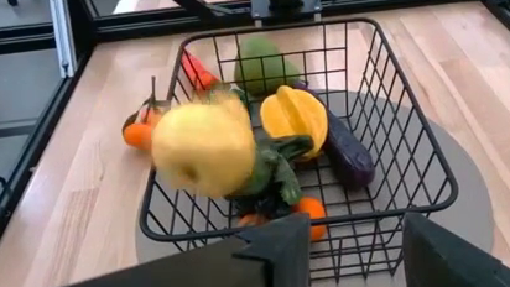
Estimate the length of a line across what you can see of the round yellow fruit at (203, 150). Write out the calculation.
True span ~ 6.2 cm
Edge pixels: (203, 104), (203, 194)
Span in the image = 194 - 104 = 90 px
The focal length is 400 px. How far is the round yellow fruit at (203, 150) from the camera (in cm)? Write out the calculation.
Depth = focal length * true span / span in the image = 400 * 6.2 / 90 = 27.6 cm
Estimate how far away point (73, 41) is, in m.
0.667
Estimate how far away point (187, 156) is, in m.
0.262
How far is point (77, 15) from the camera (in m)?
0.667
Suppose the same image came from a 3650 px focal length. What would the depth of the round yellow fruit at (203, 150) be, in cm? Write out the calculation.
Depth = focal length * true span / span in the image = 3650 * 6.2 / 90 = 251.4 cm
